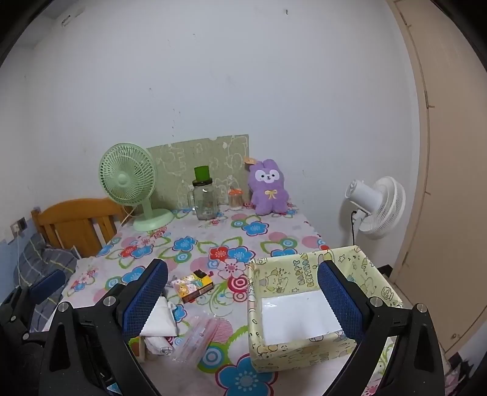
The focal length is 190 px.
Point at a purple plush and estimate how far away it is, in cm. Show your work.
Position in the image: (266, 179)
Edge pixels: (252, 190), (283, 184)
Size in pixels = √((283 - 252)² + (190 - 184)²) = 32 px
Physical size ≈ 11.9 cm
Depth = focal length × physical size / size in pixels = 190 × 11.9 / 32 = 70.7 cm
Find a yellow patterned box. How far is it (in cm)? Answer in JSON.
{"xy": [273, 277], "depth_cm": 29.3}
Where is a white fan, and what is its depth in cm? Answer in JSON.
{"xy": [381, 202], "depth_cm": 62.1}
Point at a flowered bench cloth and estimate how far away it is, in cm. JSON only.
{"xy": [218, 246], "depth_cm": 50.4}
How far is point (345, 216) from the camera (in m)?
0.872
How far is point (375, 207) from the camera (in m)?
0.638
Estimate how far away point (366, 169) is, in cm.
78.2
